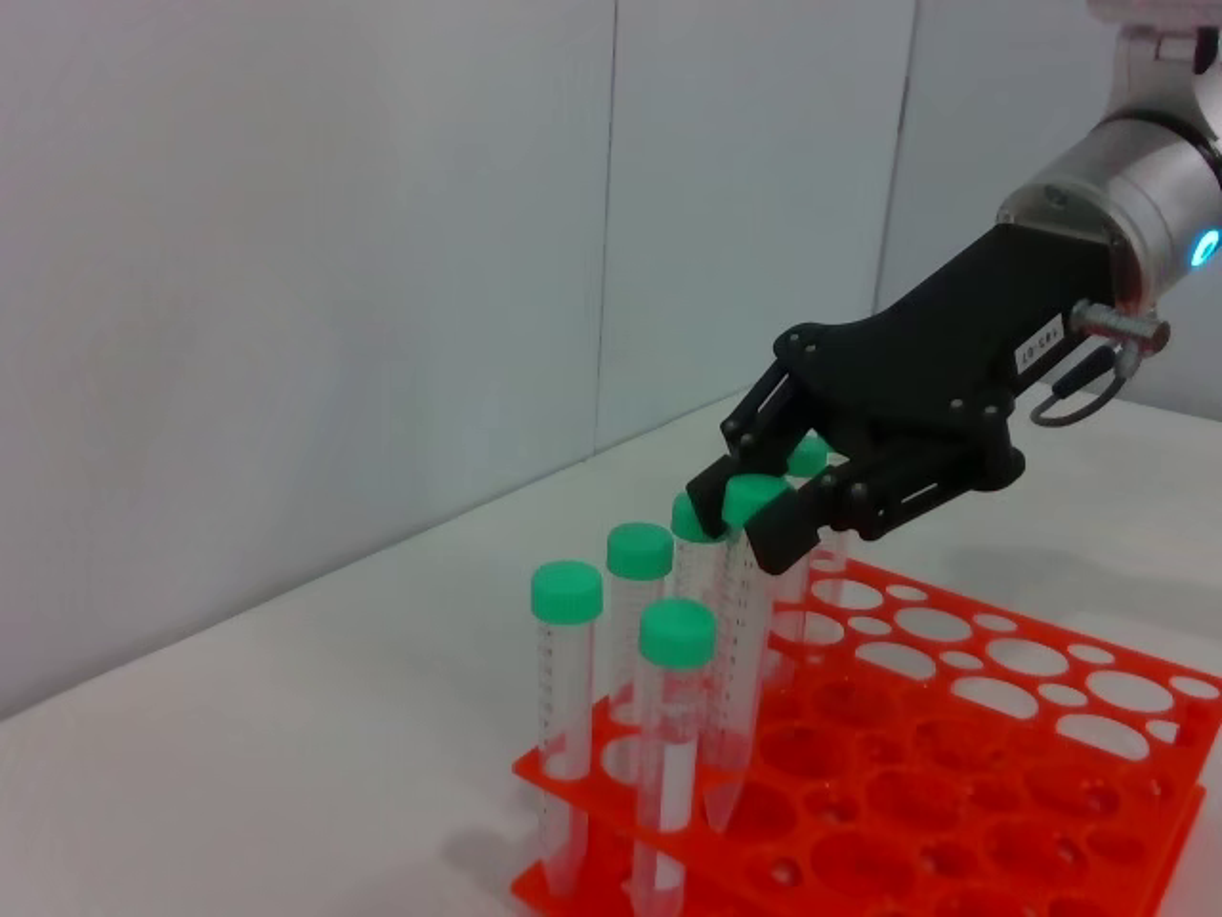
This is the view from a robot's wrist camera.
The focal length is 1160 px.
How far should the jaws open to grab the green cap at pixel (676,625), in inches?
approximately 0.8 inches
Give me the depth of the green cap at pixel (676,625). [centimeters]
approximately 31.9 centimeters
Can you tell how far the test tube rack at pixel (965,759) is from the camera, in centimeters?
approximately 38.5 centimeters
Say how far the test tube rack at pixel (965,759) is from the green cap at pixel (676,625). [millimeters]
approximately 131 millimeters
